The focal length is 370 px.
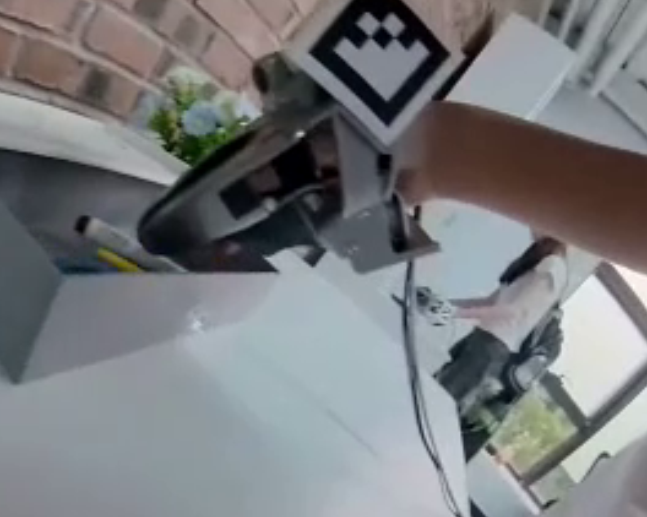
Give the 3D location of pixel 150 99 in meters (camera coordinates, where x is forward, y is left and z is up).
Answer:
(0.428, 0.187, 0.202)

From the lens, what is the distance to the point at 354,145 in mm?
197

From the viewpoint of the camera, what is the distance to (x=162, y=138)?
1.420ft

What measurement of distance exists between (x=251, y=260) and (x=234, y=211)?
0.132 m

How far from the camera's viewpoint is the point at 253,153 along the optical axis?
208mm

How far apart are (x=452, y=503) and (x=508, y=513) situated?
282.7 centimetres

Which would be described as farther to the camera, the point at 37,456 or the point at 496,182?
the point at 496,182

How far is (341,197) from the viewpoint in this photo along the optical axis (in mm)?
210

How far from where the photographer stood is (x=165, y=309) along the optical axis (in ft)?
0.625

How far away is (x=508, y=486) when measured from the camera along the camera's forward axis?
2.354m

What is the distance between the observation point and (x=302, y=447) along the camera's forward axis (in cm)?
22.4

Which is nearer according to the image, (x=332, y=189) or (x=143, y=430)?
(x=143, y=430)

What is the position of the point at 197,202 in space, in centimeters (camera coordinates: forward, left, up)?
(20.9, 6.8, 3.4)

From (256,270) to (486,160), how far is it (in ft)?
0.646

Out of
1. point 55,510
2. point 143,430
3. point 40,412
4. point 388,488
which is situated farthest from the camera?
point 388,488

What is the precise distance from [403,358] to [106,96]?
65.1 cm

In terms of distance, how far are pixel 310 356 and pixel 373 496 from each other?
16.9 cm

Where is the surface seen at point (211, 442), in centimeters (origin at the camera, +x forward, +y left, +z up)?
(16.8, 5.5, -9.3)

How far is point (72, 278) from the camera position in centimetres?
11.2

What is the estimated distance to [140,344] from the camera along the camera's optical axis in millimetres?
192

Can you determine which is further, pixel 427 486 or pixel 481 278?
pixel 481 278

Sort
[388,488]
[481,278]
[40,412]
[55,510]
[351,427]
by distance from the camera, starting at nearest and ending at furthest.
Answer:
[55,510], [40,412], [388,488], [351,427], [481,278]

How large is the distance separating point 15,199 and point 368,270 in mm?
237
